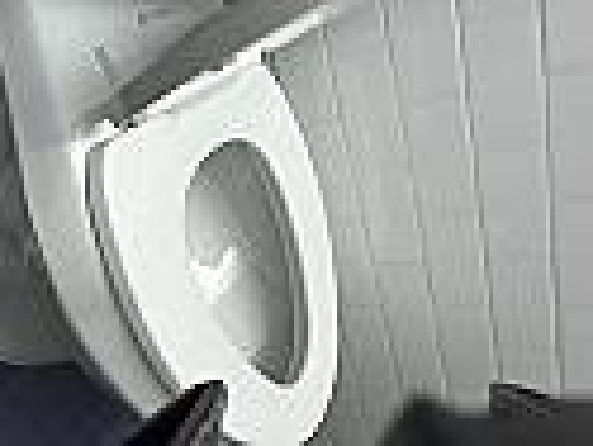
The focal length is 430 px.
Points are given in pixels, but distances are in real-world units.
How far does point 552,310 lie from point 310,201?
1.235 feet

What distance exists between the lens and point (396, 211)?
643 mm

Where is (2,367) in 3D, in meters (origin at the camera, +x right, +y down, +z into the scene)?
(-0.440, 0.217, 0.606)

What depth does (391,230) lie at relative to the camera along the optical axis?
2.157ft

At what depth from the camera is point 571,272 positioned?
23.22 inches

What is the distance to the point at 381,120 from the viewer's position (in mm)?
603

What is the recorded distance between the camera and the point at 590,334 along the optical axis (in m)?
0.610

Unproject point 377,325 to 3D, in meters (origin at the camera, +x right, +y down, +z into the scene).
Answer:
(0.137, 0.174, 0.729)

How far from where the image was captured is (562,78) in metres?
0.514

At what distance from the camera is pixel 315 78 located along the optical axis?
2.012ft

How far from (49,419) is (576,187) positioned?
84.2 centimetres

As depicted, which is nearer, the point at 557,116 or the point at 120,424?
the point at 557,116

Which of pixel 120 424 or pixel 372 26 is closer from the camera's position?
pixel 372 26

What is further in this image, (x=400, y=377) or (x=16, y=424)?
(x=400, y=377)

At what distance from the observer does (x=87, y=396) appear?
0.727m

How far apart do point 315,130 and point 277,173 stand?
0.497ft

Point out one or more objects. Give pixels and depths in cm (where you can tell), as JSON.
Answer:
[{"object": "wall", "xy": [500, 177], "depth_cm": 57.8}, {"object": "toilet", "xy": [135, 239]}]

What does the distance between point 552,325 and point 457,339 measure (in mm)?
132
